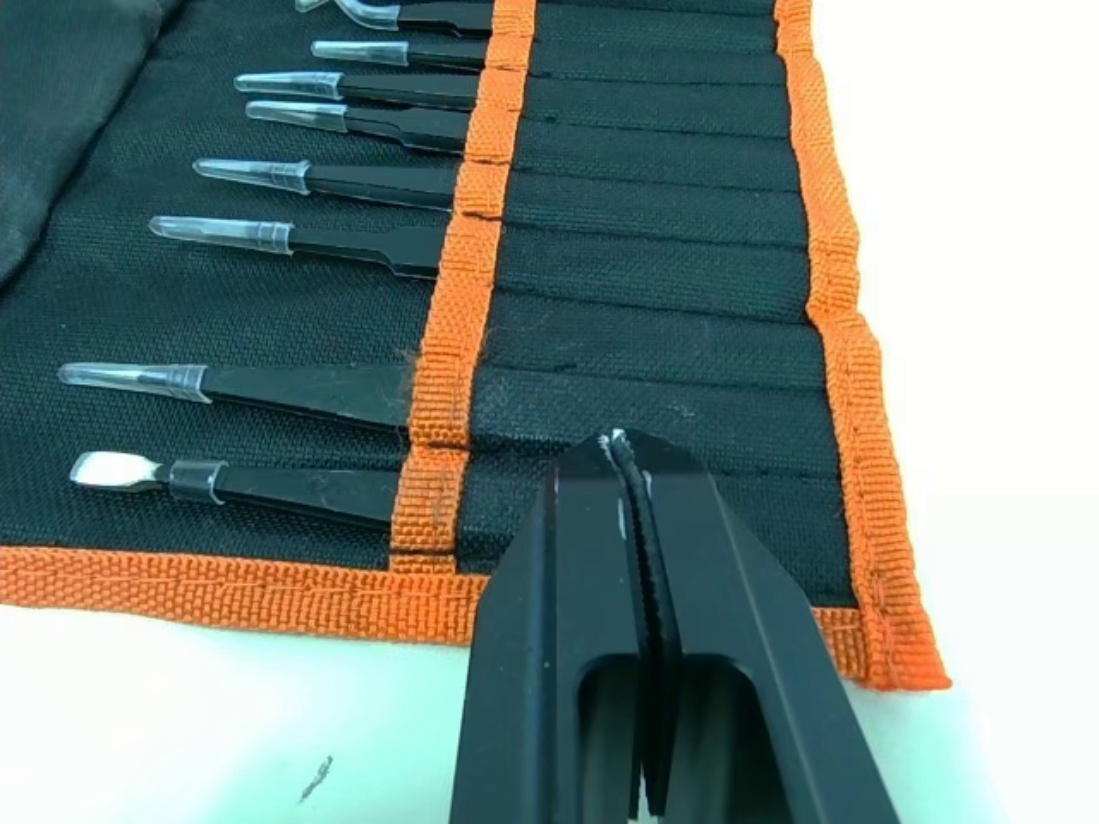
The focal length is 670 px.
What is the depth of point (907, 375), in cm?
11.3
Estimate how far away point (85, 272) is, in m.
0.12
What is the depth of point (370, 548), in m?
0.10
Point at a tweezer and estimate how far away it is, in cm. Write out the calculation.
Location: (409, 249)
Edge pixels: (200, 243), (441, 253)
Span in the image = sqrt((441 - 200)^2 + (253 - 243)^2) = 241 px
Actual span: about 4.7 cm
Depth = focal length * actual span / span in the image = 670 * 4.7 / 241 = 13.1 cm
